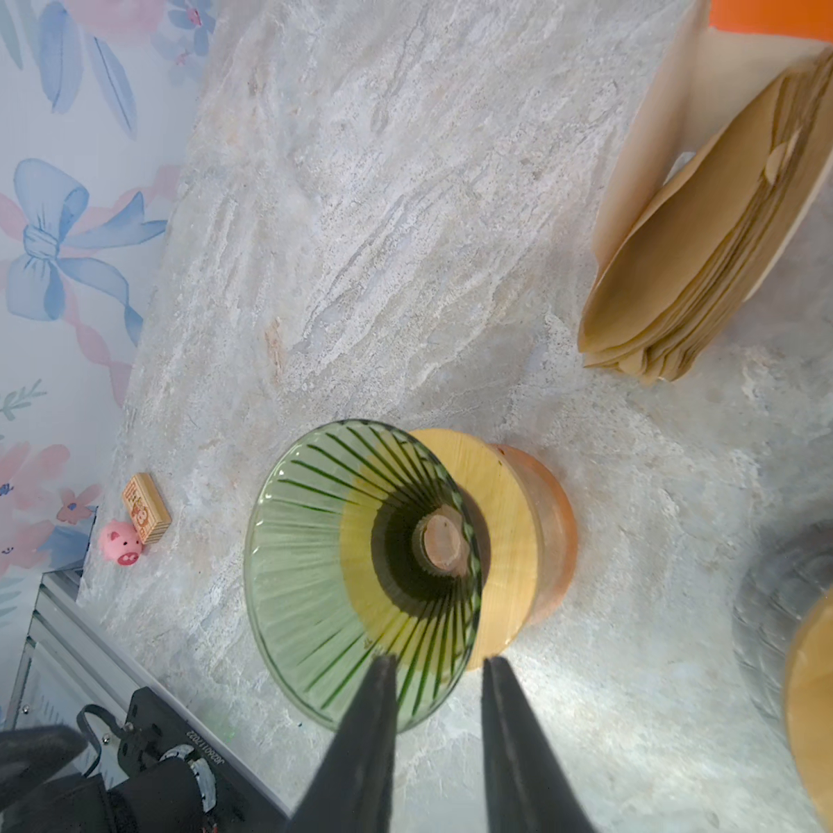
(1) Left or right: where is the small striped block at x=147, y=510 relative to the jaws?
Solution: Left, as far as I can tell.
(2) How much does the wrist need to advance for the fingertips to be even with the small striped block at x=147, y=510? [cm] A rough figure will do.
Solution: Around 30 cm forward.
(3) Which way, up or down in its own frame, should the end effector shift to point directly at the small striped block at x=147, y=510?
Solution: It's down in the gripper's frame.
